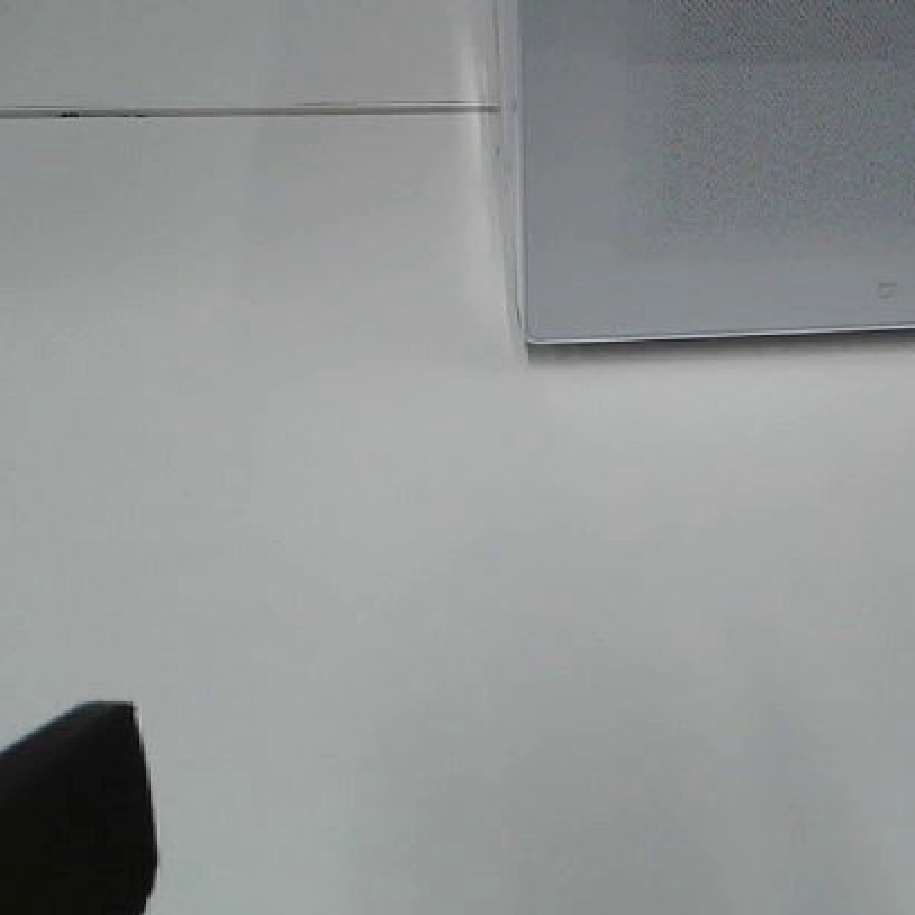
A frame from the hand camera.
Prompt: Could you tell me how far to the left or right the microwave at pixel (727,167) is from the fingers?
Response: The left/right displacement of the microwave relative to the tool tip is 0.053 m right.

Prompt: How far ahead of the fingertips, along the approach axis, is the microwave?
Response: Along the gripper's pointing direction, the microwave lies ahead of the fingertips by 0.350 m.

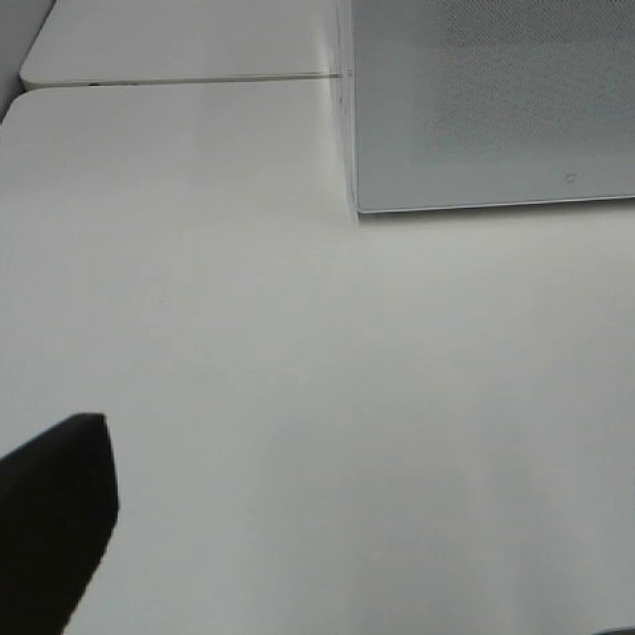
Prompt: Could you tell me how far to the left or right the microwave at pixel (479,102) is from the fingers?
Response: The left/right displacement of the microwave relative to the tool tip is 0.070 m right.

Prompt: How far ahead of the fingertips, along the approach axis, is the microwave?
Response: Along the gripper's pointing direction, the microwave lies ahead of the fingertips by 0.343 m.

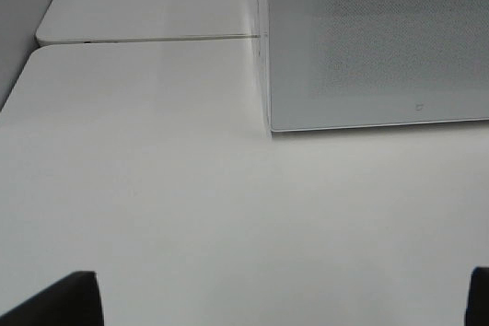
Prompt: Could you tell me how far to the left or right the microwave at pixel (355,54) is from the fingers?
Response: The left/right displacement of the microwave relative to the tool tip is 0.070 m right.

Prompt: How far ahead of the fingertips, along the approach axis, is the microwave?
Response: Along the gripper's pointing direction, the microwave lies ahead of the fingertips by 0.343 m.

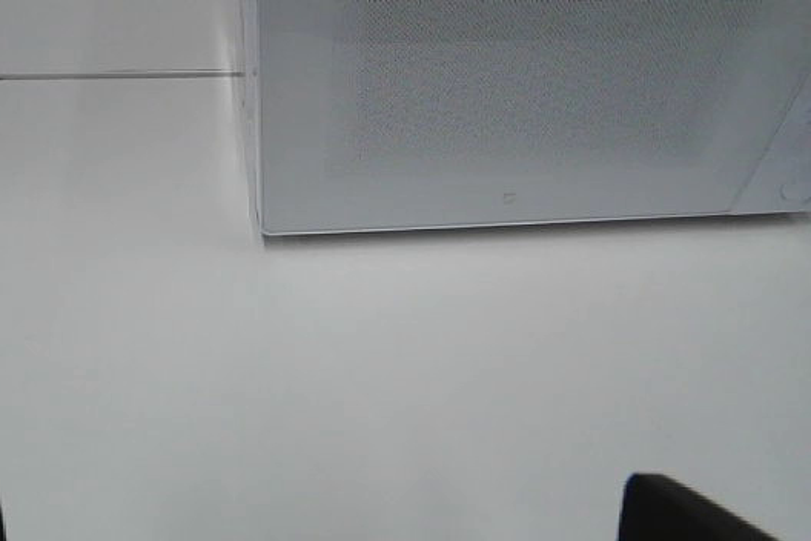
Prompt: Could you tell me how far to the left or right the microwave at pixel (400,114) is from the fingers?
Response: The left/right displacement of the microwave relative to the tool tip is 0.053 m right.

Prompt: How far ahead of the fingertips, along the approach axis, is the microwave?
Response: Along the gripper's pointing direction, the microwave lies ahead of the fingertips by 0.350 m.

